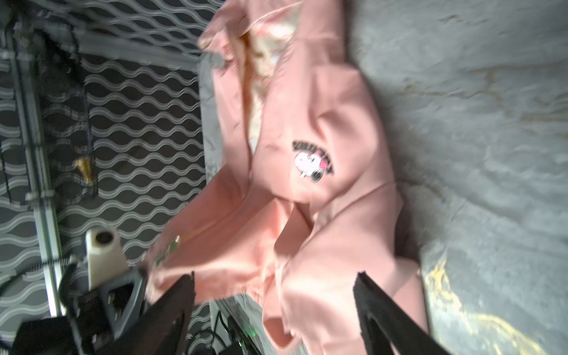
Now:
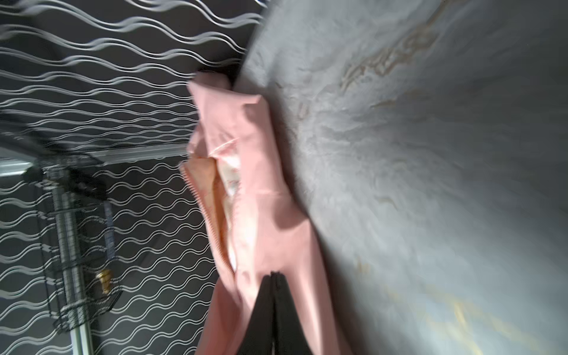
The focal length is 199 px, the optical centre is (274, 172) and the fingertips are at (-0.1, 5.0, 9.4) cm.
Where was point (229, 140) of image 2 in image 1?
[281, 8]
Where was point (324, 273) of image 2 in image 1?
[375, 107]
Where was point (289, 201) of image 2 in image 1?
[343, 53]
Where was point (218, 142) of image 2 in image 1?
[267, 9]
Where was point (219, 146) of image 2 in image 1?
[268, 14]
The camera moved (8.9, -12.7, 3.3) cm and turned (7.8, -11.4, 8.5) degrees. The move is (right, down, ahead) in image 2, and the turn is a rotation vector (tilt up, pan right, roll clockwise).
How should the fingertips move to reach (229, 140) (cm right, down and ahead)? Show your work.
Same point in image 1: (281, 8)
Lens distortion: small
Corrected for the turn = (281, 8) rotated by (-7.8, 11.4, -8.5) degrees = (298, 45)
Parallax in y = 45 - 140 = -95 px
Pixels from centre = 45 - 172 = -127 px
Depth = (focal length * move down - pixels from centre * move ahead) / parallax = (199 * (-12.7) - (-127) * 3.3) / (-95) = (-2527.3 - (-419.1)) / (-95) = -2108.2 / (-95) = 22.2 cm
Right of the camera ~ -5.0 cm
Down from the camera ~ -3.4 cm
From the fingertips = (right, down, depth) - fingertips = (-5.0, -3.4, 22.2) - (-0.1, 5.0, 9.4) = (-4.9, -8.4, 12.8) cm
Would closing now pinch that exact spot? no
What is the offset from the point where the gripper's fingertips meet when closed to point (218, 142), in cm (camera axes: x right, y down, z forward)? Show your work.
Same point in image 1: (267, 9)
Lens distortion: small, but non-square pixels can throw off triangulation
Estimated depth ~ 24.3 cm
Right of the camera ~ -6.7 cm
Down from the camera ~ -3.5 cm
From the fingertips = (right, down, depth) - fingertips = (-6.7, -3.5, 24.3) - (-0.1, 5.0, 9.4) = (-6.6, -8.5, 14.9) cm
Would closing now pinch that exact spot? no
